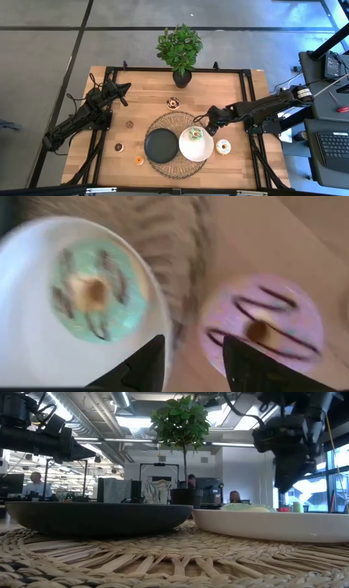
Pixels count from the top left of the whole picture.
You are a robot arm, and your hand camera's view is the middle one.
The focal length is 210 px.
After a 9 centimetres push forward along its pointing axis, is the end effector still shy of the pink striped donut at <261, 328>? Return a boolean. False
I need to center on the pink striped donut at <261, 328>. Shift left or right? Right, no doubt.
